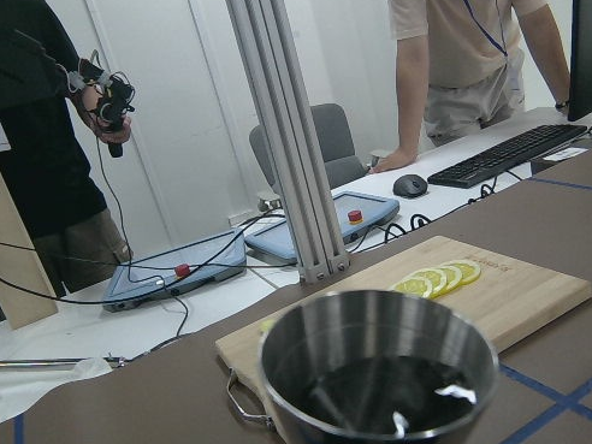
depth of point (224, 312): 99.4 cm
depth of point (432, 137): 184.4 cm
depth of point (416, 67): 151.7 cm
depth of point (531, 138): 142.5 cm
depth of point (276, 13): 65.7 cm
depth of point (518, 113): 181.5 cm
